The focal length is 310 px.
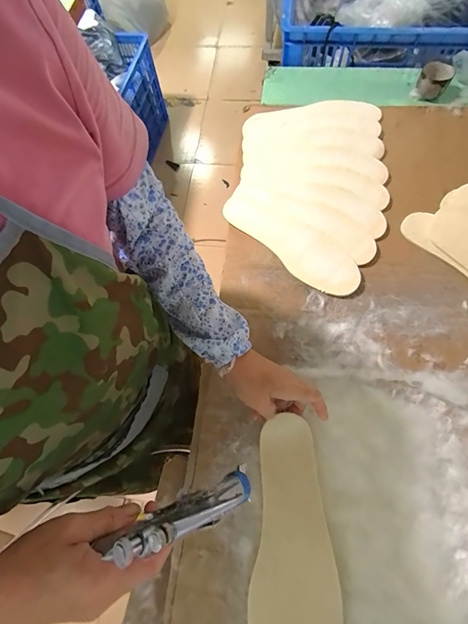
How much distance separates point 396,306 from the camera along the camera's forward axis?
498 mm

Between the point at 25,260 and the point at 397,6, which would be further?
the point at 397,6

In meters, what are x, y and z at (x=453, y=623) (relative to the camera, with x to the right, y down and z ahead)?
(0.220, 0.311, 0.330)

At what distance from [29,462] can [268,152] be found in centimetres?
61.3

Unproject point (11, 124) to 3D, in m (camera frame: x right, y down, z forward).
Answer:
(-0.114, -0.097, 0.156)

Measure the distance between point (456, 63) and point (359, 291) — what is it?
0.586 meters

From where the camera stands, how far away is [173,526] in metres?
0.216

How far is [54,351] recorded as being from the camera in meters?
0.207

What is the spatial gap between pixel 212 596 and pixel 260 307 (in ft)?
1.184

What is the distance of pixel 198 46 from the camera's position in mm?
1985

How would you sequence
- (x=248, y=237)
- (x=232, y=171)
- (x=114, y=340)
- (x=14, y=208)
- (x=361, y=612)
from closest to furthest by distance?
(x=14, y=208) → (x=114, y=340) → (x=361, y=612) → (x=248, y=237) → (x=232, y=171)

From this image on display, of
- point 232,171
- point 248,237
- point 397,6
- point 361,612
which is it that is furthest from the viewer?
point 232,171

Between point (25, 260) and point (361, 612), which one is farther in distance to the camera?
point (361, 612)

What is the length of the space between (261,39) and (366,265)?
6.705ft

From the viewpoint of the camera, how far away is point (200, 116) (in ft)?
5.677

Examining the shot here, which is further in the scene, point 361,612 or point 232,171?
point 232,171

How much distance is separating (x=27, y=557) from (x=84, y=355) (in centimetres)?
14.2

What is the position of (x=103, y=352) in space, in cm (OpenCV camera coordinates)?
(-9.9, 3.0, 23.9)

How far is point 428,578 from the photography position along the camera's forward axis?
0.342 metres

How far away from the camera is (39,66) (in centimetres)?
15.9

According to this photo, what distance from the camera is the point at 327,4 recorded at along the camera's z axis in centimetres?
87.5

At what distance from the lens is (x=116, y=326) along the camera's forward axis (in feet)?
0.820

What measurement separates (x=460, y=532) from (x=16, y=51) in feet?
1.807
